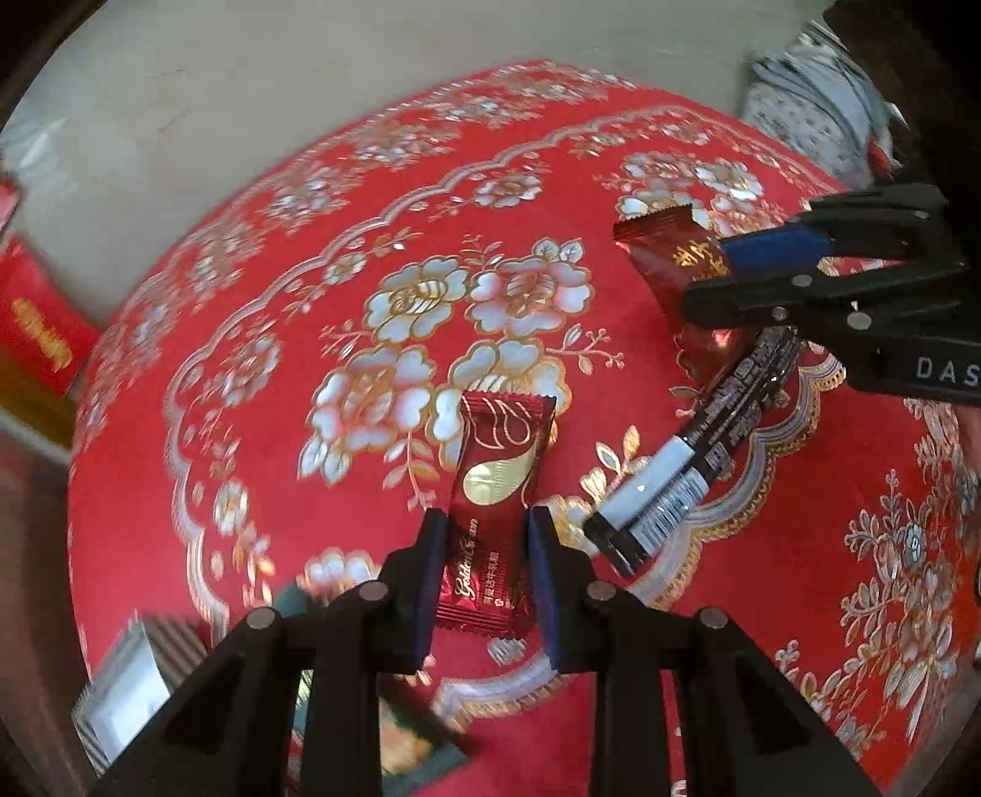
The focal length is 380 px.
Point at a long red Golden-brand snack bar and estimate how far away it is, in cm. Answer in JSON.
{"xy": [506, 430], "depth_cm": 12.5}
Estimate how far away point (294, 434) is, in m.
0.162
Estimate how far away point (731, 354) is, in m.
0.122
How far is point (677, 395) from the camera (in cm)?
13.7
